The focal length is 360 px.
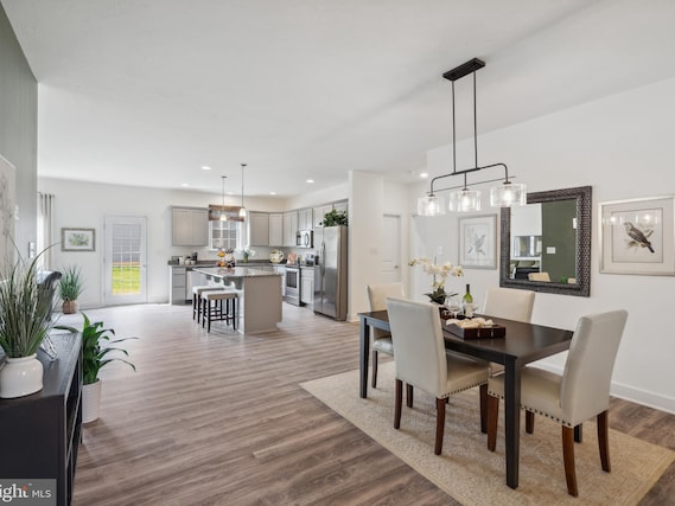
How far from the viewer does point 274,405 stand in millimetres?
3025

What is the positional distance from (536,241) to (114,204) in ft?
27.3

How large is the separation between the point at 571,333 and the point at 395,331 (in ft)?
4.06

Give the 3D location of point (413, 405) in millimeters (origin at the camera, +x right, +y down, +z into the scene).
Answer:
(651, 1303, 3010)

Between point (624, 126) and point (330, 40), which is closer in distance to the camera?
point (330, 40)

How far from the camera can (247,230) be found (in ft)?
31.3

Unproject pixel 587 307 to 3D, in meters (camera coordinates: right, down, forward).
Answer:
(2.41, 0.53, 3.32)

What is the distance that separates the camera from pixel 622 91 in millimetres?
3050

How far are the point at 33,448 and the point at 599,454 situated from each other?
9.59 feet

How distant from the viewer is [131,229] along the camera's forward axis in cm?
828

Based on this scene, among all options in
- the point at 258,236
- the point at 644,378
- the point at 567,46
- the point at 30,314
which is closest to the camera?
the point at 30,314

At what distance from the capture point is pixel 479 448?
234 cm

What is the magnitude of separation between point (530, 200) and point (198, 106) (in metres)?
3.57

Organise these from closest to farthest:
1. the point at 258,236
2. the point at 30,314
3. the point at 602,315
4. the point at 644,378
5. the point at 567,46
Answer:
the point at 30,314
the point at 602,315
the point at 567,46
the point at 644,378
the point at 258,236

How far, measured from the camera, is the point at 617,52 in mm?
2458

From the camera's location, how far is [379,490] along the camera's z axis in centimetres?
197

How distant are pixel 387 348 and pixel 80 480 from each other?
86.9 inches

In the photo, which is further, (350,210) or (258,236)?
(258,236)

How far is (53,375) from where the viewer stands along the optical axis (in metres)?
1.67

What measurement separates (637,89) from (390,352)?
313cm

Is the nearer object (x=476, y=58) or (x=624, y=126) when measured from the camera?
(x=476, y=58)

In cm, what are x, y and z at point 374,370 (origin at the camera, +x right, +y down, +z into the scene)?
(36, 112, 340)

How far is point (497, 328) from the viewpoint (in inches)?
94.1
